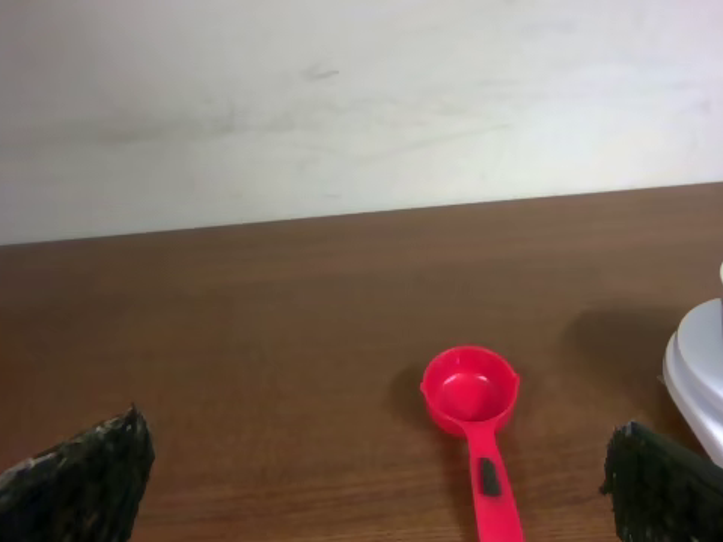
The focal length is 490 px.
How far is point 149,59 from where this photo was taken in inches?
21.33

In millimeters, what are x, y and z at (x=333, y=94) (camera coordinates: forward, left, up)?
(557, 31, 201)

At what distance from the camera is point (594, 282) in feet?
1.427

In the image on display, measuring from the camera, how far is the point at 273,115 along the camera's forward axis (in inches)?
22.40

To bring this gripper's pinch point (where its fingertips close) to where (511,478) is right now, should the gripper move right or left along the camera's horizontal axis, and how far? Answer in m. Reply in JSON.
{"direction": "right", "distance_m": 0.081}

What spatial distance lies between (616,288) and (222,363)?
0.343m

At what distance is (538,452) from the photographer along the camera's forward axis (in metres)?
0.285

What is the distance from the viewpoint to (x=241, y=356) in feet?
1.308

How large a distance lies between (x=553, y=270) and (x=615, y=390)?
0.164 metres

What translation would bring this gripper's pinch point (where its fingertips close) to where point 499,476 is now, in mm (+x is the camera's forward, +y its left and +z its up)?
(170, -72, -80)

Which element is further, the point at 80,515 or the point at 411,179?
the point at 411,179

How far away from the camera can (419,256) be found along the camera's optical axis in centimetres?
51.0

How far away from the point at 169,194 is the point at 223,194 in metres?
0.067

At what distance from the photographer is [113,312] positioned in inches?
18.88

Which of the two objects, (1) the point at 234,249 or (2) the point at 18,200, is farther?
(2) the point at 18,200

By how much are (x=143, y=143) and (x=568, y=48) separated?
1.637 ft

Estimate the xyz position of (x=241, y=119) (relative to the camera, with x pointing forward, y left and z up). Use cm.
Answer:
(57.2, 13.8, 17.5)

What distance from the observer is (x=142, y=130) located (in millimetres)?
580

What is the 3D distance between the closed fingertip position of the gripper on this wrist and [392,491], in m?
0.201

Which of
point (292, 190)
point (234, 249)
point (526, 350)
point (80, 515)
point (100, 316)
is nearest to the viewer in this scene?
point (80, 515)

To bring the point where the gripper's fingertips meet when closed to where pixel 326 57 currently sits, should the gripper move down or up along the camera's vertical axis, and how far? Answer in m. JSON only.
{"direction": "up", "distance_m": 0.267}

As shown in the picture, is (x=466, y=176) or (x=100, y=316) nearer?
(x=100, y=316)

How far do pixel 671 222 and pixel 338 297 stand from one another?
37.5cm

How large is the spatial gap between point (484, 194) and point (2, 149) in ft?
1.902

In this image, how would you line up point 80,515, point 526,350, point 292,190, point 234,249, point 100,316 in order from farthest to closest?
point 292,190 > point 234,249 > point 100,316 > point 526,350 > point 80,515

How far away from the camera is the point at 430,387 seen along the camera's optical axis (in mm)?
310

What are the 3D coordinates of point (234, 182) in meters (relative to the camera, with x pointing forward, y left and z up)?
(0.610, 0.155, 0.108)
